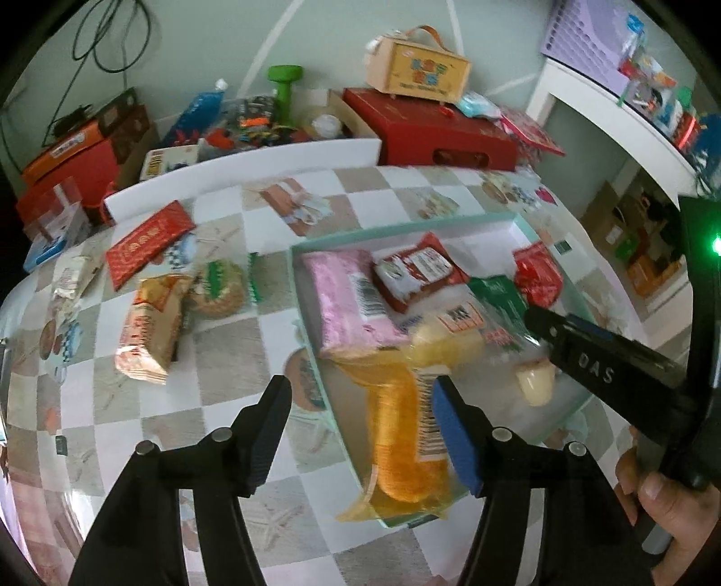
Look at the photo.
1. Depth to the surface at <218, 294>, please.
0.204 m
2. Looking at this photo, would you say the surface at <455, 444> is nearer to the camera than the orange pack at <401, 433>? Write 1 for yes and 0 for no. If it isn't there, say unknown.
1
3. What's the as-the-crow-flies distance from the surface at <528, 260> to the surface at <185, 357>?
0.316 m
